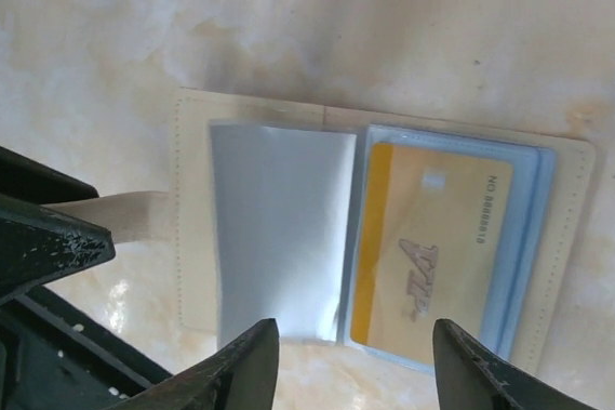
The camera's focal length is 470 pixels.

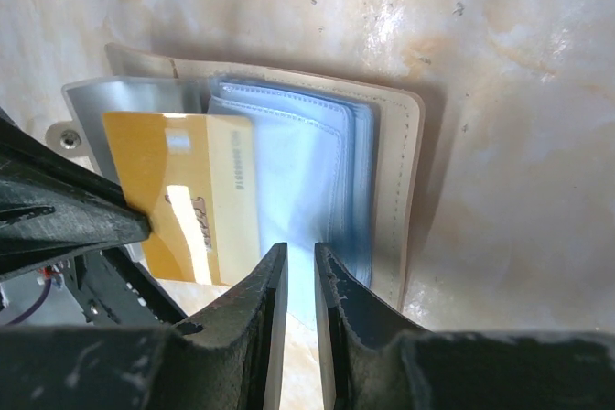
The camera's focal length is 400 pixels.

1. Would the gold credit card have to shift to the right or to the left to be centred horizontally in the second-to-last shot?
Left
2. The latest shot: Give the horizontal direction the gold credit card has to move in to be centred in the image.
Right
